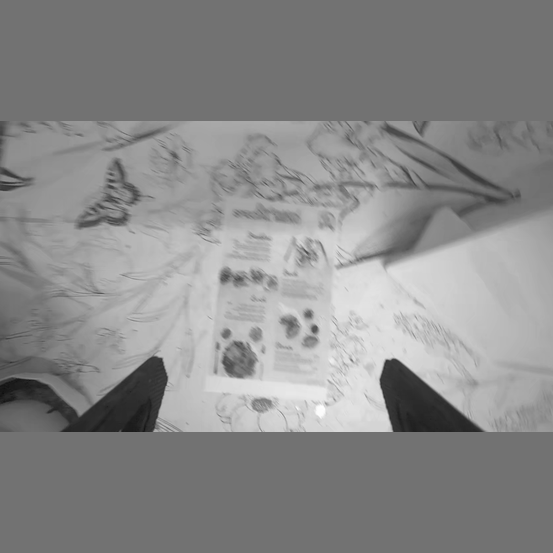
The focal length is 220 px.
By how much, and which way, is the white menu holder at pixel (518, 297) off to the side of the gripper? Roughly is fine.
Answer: Right by 20cm.
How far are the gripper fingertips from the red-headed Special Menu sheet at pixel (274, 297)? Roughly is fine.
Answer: 17cm.
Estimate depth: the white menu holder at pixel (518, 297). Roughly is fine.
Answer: 18cm.
